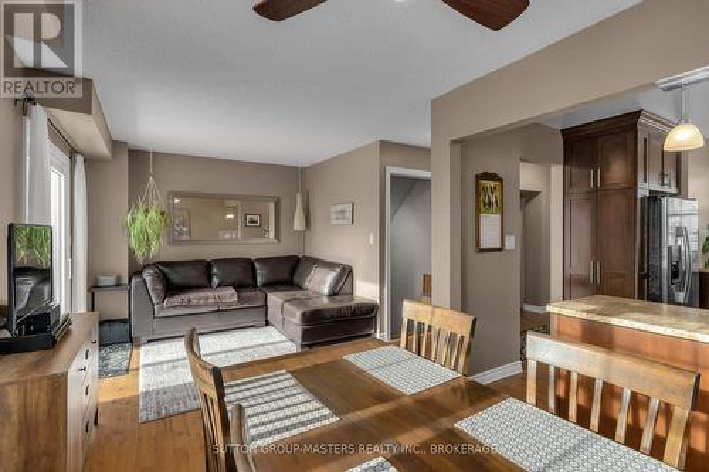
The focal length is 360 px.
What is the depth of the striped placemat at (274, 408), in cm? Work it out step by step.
Endpoints: (249, 444), (337, 416)
True span ≈ 30.4 cm
Span in pixels = sqrt((337 - 249)^2 + (444 - 416)^2) = 92 px
Depth = focal length * true span / span in pixels = 360 * 30.4 / 92 = 119.0 cm
